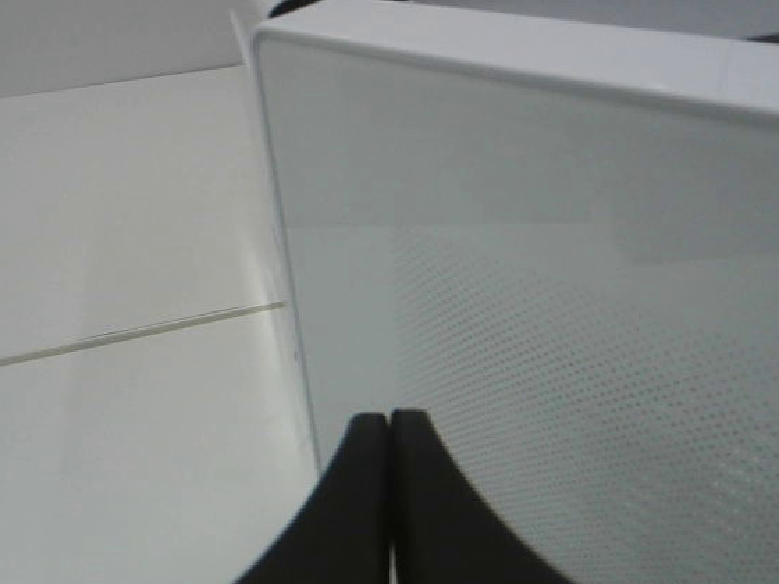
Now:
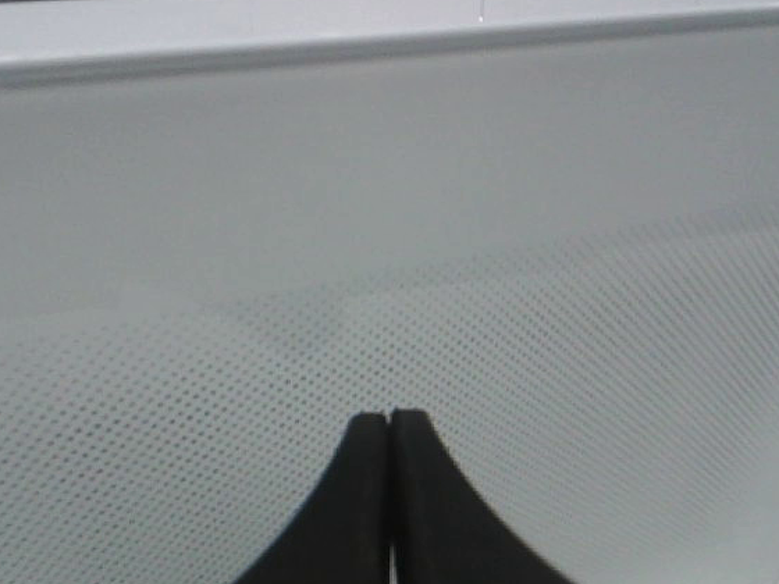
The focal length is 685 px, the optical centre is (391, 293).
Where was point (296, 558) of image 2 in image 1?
on the gripper
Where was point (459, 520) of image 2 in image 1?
on the gripper
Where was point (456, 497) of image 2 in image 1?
on the gripper
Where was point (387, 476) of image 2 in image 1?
on the gripper
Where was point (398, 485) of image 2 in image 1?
on the gripper
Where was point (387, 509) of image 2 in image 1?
on the gripper
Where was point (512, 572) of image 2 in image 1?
on the gripper
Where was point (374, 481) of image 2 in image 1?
on the gripper
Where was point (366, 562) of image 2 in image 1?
on the gripper
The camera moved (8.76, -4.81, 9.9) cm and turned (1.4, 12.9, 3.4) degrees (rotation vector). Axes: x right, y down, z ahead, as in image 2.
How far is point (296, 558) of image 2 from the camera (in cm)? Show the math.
Match in image 1: it moves with the camera, so can't triangulate
Depth by eye ≈ 7.6 cm
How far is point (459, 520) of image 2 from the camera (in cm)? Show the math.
Match in image 1: it moves with the camera, so can't triangulate
Depth by eye ≈ 8.2 cm
